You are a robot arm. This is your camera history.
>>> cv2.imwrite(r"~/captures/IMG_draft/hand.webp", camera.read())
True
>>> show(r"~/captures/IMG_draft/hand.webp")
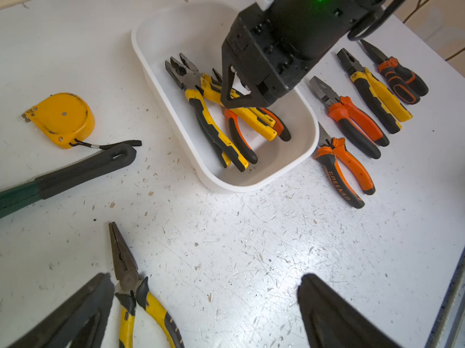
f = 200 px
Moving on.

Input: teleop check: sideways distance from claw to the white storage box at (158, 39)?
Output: Approximately 2.8 inches left.
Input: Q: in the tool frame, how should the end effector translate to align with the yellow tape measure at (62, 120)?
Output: The move is 6.7 inches left and 1.4 inches up.
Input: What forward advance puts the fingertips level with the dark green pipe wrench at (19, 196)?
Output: 4.3 inches or so.
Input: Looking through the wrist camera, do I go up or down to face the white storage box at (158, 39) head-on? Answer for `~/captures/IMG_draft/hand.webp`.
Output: Shift up.
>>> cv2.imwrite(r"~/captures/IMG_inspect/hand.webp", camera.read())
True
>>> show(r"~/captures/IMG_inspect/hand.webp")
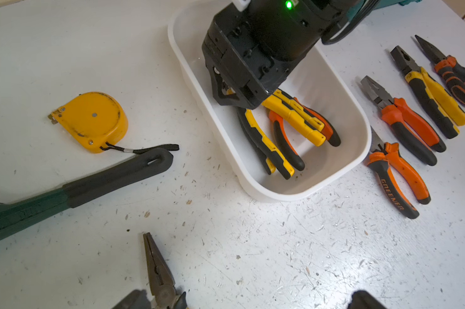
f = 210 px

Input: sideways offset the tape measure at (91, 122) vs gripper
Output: 6.7 inches left to line up with the tape measure at (91, 122).
